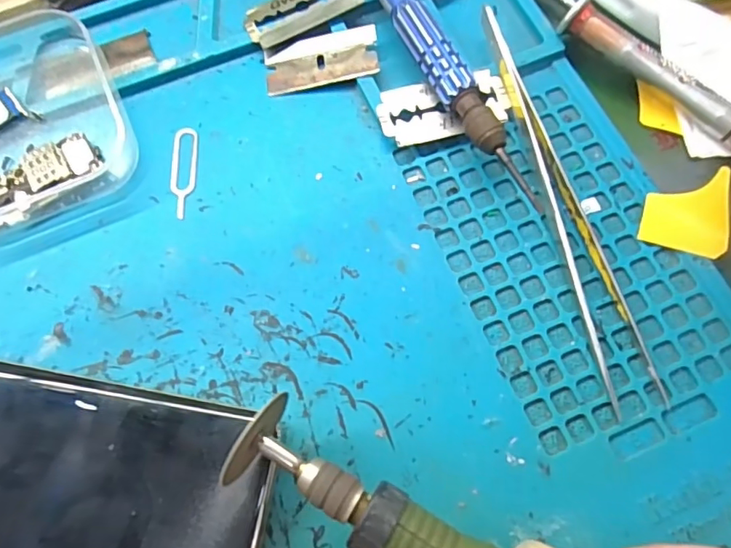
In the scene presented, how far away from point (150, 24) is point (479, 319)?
0.517ft

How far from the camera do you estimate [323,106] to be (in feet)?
0.586

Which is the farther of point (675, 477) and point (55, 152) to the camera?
point (55, 152)

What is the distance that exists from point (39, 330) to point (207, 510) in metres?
0.075

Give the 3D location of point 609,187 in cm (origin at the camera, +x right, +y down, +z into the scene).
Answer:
(7.6, -2.7, 16.4)

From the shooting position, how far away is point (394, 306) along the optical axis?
154 millimetres

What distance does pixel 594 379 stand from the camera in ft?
0.478

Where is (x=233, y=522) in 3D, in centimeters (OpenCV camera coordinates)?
(-3.2, 6.1, 12.9)

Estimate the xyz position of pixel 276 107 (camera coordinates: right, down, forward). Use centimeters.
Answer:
(-3.1, -5.7, 17.9)

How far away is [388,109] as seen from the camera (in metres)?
0.172

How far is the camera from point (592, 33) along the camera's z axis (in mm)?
172

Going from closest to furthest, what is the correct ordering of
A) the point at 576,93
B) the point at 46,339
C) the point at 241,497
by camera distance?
the point at 241,497 → the point at 46,339 → the point at 576,93

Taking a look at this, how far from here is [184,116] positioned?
0.178 m

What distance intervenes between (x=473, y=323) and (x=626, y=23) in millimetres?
123

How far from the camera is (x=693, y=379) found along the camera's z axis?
0.144 meters

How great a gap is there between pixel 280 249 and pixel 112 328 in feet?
0.178

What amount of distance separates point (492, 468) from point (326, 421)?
0.150 ft

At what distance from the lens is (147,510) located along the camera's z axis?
130 millimetres

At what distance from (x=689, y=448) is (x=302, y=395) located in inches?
4.06

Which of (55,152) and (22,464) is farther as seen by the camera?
(55,152)

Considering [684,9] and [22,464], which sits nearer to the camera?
[22,464]

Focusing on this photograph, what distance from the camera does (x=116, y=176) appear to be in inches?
6.62

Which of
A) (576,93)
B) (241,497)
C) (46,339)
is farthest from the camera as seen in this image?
(576,93)
